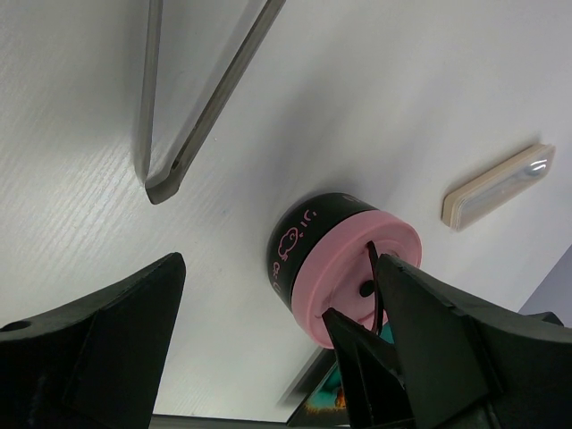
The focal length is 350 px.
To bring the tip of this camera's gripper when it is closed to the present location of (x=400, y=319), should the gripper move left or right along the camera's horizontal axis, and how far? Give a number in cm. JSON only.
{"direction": "right", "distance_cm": 4.3}

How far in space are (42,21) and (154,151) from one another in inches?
3.29

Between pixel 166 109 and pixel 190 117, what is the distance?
1.6 centimetres

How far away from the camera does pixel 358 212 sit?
0.900ft

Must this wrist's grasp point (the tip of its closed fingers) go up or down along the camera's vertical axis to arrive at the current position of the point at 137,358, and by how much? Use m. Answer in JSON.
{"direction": "down", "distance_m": 0.022}

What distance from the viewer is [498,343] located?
0.07 metres

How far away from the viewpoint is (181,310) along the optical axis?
0.29 m

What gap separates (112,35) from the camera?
0.609 feet

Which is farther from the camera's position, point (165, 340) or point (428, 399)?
point (165, 340)

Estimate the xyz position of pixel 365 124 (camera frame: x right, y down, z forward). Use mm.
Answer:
(70, -82, 308)

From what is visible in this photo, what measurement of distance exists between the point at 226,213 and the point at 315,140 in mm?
93

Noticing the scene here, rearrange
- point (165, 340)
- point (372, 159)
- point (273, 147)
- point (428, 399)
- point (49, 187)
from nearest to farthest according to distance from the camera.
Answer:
point (428, 399) < point (165, 340) < point (49, 187) < point (273, 147) < point (372, 159)

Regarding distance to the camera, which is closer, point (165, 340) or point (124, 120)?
point (165, 340)

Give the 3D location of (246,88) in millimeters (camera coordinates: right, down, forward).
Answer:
(-28, -88, 237)

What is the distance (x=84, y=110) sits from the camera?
194mm

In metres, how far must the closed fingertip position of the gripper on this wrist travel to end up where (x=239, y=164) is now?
0.13

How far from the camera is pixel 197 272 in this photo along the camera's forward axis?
0.922 feet

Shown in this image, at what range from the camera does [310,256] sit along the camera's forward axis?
10.19 inches

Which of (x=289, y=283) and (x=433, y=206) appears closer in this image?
(x=289, y=283)

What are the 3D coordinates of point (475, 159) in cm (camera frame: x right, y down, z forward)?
(23.1, -7.1, 42.4)

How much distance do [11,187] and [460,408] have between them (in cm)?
23.2

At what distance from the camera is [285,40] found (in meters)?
0.24

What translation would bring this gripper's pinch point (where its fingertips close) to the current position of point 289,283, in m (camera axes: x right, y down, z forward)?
(0.003, 0.033, 0.125)

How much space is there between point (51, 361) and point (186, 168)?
182mm

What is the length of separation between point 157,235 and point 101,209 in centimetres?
4.2

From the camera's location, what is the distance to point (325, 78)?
0.873 ft

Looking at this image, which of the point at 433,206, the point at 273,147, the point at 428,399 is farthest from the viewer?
the point at 433,206
